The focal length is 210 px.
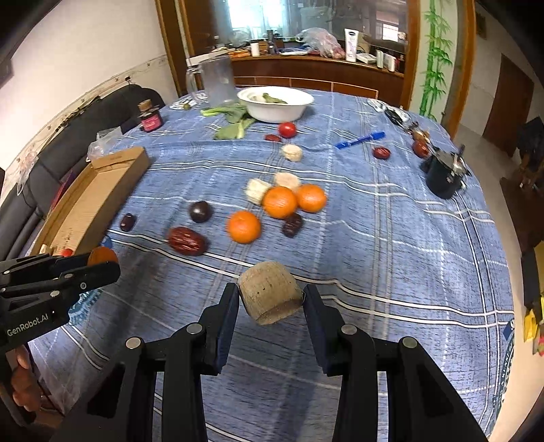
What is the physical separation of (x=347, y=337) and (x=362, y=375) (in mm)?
19

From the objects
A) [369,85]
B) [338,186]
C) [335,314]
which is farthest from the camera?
[369,85]

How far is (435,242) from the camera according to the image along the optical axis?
18.9cm

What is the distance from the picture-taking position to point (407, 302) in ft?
0.528

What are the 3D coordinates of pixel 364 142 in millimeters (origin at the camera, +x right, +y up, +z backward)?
(174, 168, -325)

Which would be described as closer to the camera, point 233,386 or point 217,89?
point 233,386

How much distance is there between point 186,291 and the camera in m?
0.190

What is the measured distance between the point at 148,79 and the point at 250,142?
1568 mm

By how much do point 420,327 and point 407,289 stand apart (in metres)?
0.041

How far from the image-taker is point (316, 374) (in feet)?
0.446

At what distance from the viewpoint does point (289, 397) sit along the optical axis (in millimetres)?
126

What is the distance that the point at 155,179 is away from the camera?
309 mm

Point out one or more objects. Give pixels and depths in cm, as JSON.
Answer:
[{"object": "tan chunk", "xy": [269, 291], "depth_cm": 11.0}, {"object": "bench", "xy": [391, 238], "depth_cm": 20.4}]

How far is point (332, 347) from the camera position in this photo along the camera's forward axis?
66 mm

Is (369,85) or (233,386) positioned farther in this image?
(369,85)

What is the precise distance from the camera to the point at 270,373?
0.459 ft

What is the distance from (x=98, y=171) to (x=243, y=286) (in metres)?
0.502

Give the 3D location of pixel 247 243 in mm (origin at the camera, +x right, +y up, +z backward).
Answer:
(-23, -9, -218)
